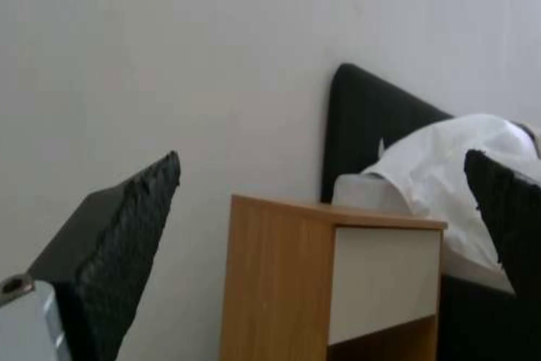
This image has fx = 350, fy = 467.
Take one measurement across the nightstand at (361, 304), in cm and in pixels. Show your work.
True size ~ 46.5 cm
Opposite edges: (224, 295), (438, 310)
Apparent size = sqrt((438 - 224)**2 + (310 - 295)**2) = 215 px
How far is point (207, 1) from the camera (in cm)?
91.4
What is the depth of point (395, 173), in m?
0.89
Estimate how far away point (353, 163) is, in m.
1.23
